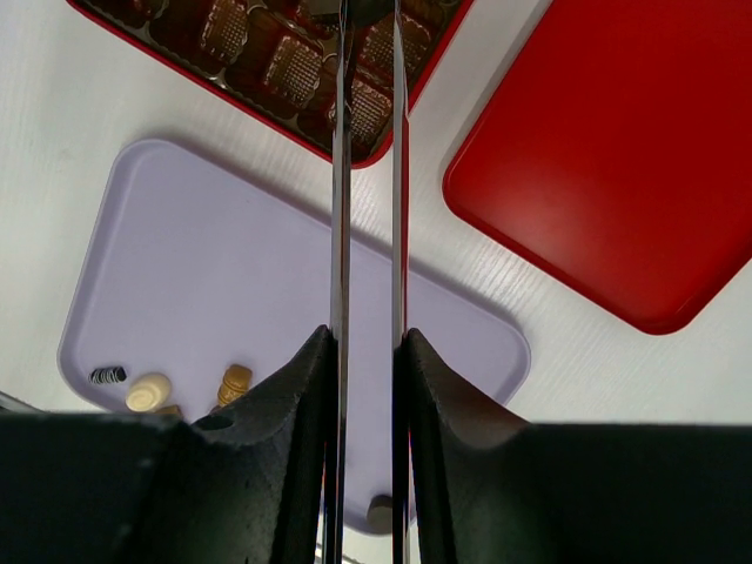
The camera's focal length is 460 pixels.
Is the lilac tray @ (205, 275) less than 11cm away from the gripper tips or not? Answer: Nope.
